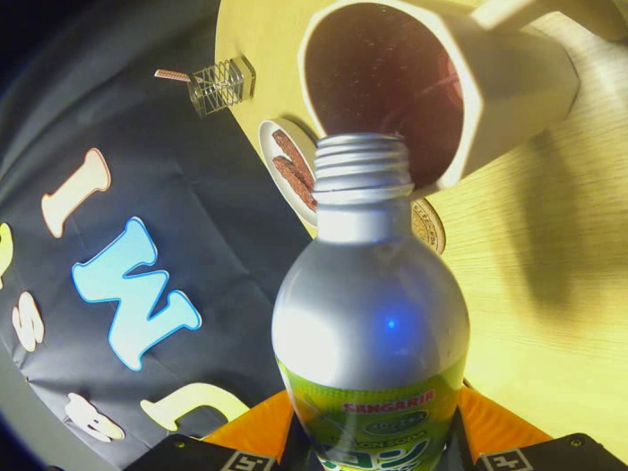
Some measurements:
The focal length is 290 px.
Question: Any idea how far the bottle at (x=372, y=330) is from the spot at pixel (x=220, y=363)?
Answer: They're about 66.2cm apart.

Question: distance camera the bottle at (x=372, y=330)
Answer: I'd say 6.8cm.

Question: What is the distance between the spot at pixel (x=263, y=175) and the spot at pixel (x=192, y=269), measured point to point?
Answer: About 30.1cm.

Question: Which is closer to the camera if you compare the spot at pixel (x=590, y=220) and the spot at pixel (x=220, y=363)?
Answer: The spot at pixel (x=590, y=220).

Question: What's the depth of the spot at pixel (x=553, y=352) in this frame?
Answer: 18.8cm or so.

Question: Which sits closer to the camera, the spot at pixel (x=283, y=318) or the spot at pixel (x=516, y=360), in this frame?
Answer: The spot at pixel (x=283, y=318) is nearer the lens.

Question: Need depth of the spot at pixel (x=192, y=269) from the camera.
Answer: About 64.2cm.

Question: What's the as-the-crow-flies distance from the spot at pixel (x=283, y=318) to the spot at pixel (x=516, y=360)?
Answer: Roughly 31.4cm.

